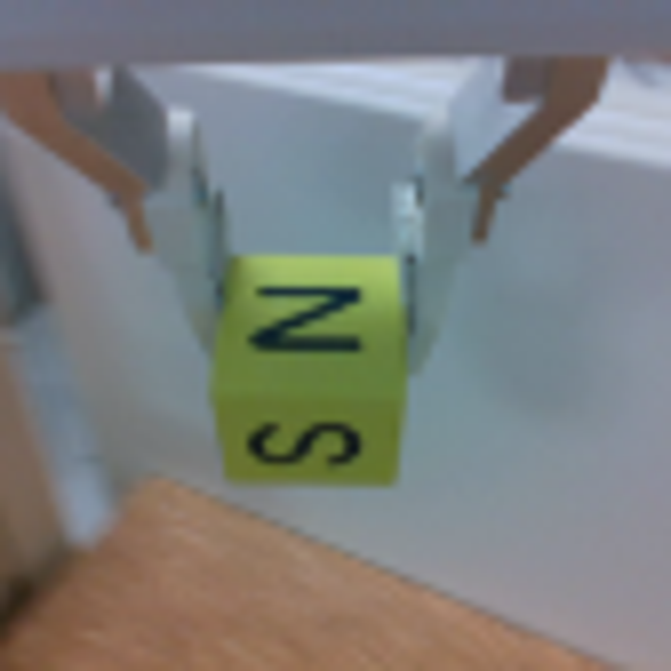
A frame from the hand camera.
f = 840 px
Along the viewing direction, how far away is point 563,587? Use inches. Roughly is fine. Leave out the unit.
15
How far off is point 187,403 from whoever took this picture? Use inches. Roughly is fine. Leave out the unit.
17
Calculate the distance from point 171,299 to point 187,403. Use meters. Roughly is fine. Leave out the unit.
0.07
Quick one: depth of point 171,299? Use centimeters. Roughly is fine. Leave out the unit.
38
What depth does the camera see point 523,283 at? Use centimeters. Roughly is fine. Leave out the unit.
29
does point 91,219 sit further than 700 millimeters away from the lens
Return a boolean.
false
